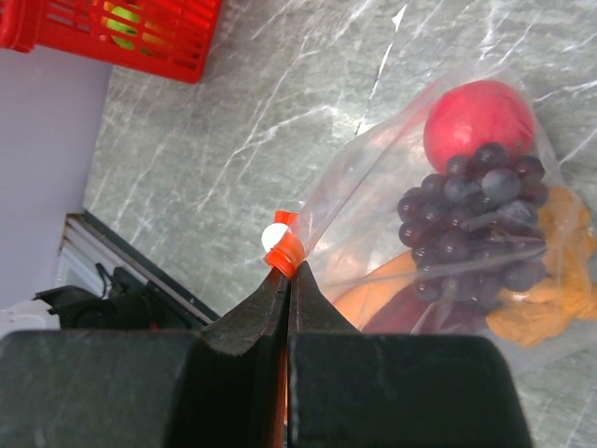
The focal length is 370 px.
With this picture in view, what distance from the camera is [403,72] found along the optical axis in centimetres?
37.2

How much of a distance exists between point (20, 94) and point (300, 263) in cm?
68.3

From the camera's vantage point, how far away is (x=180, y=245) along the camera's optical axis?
55.5cm

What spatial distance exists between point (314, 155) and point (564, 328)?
28.9cm

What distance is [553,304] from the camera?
10.63 inches

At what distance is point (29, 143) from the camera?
24.51 inches

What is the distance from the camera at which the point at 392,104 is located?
0.378 m

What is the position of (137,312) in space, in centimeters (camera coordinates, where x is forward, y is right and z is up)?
(55.5, -25.5, -13.7)

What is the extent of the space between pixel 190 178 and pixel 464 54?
38.7 centimetres

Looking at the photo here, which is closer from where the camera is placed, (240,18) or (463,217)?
(463,217)

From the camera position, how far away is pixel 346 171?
404mm

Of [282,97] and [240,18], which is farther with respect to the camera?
[240,18]

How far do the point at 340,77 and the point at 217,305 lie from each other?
0.340 metres

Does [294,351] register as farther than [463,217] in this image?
No

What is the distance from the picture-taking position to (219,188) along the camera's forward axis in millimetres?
510

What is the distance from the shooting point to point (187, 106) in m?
0.544

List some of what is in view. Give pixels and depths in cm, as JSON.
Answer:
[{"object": "red round fruit", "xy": [478, 122], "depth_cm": 26.8}]

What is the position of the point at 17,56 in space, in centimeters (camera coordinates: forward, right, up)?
(56.6, -44.9, 25.9)
